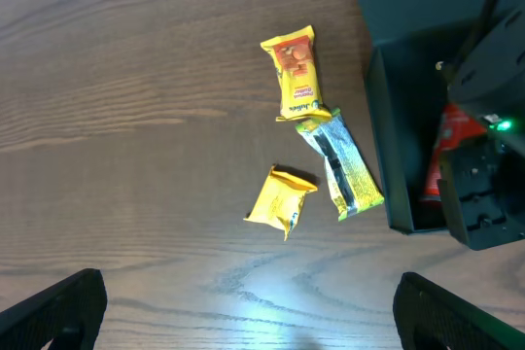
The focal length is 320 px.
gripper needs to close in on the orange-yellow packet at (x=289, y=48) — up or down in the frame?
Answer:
up
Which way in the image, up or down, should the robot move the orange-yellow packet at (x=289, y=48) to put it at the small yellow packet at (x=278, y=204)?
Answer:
down
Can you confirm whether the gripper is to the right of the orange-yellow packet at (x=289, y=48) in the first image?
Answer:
no
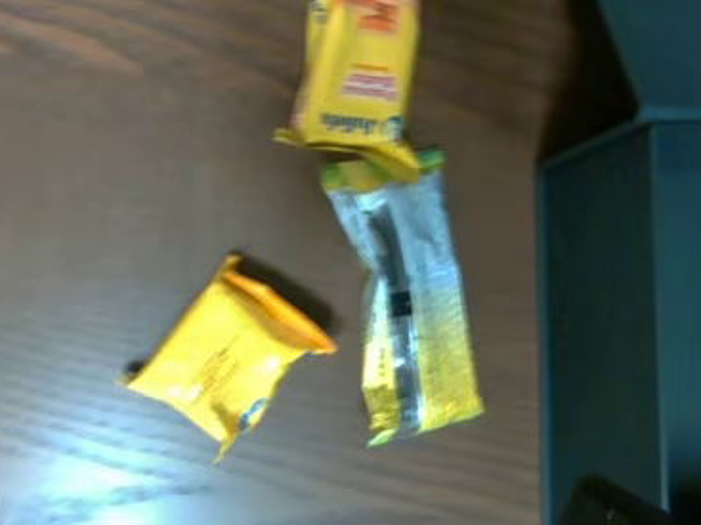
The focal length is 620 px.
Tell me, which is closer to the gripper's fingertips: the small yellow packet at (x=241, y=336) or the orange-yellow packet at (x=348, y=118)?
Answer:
the small yellow packet
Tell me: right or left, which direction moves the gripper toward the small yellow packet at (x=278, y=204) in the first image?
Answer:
right
